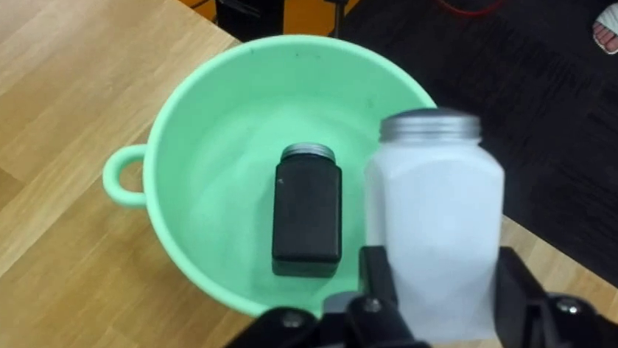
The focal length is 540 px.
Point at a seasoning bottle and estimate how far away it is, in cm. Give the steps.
Location: (438, 201)
Endpoints: (434, 108), (434, 343)
Size in the image = 343 − 108 = 235 px
True size ≈ 7.0 cm
Depth = focal length × true size / size in the image = 540 × 7.0 / 235 = 16.1 cm
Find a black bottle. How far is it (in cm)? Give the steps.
Location: (307, 208)
Endpoints: (272, 209), (341, 210)
Size in the image = √((341 − 272)² + (210 − 209)²) = 69 px
True size ≈ 3.5 cm
Depth = focal length × true size / size in the image = 540 × 3.5 / 69 = 27.4 cm
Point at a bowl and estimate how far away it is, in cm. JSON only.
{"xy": [203, 170], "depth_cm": 31.3}
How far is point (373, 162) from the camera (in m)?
0.163
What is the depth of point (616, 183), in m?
1.277
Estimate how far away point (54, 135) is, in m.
0.319
